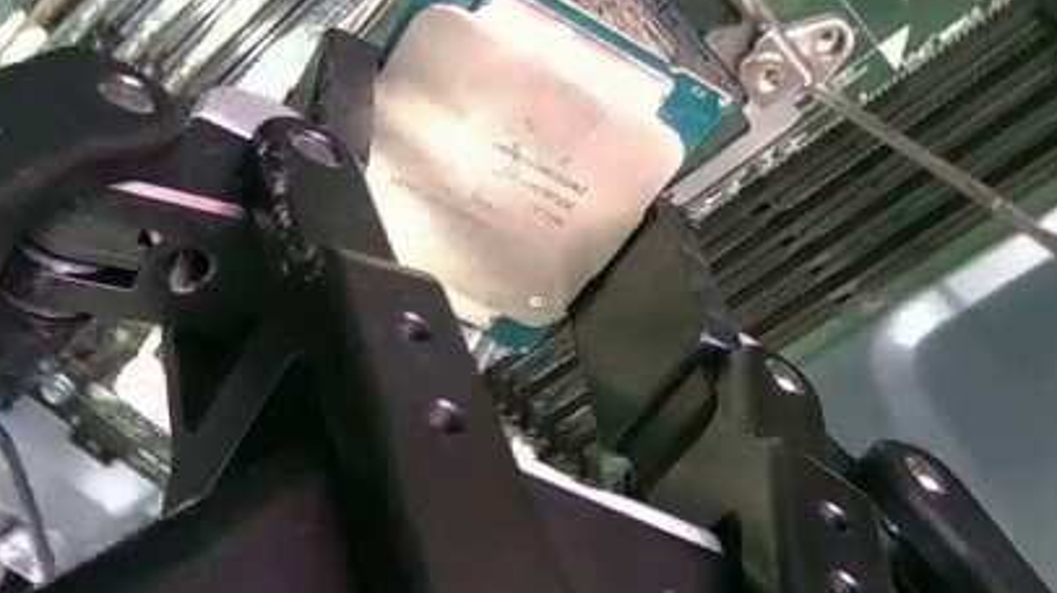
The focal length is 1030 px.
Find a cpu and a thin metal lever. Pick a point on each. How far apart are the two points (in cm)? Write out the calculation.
Cpu: at (514, 157), depth ≈ 14.2 cm
Thin metal lever: at (943, 170), depth ≈ 16.1 cm
Difference across the image ≈ 6.9 cm
Depth difference = 16.1 − 14.2 = 1.9 cm
Distance = √(difference across the image² + depth difference²) = √(6.9² + 1.9²) = 7.2 cm
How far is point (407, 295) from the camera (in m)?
0.089
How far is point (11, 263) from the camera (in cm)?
9.9
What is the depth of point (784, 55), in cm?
19.4
